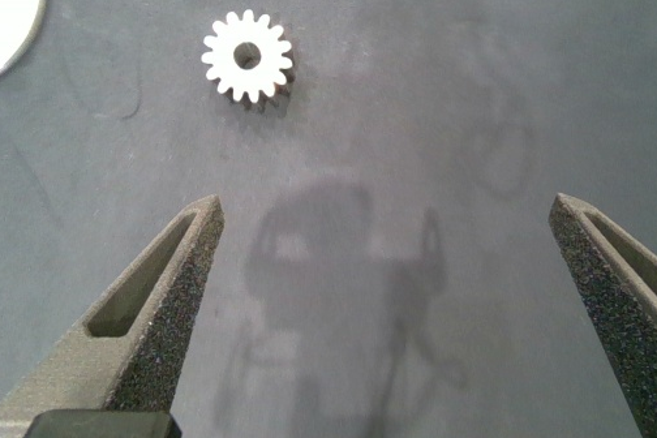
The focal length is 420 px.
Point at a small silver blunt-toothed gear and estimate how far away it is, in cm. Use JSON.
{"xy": [247, 59], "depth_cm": 25.6}
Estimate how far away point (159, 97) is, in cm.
26.6
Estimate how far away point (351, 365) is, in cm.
29.0
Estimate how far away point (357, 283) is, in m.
0.285
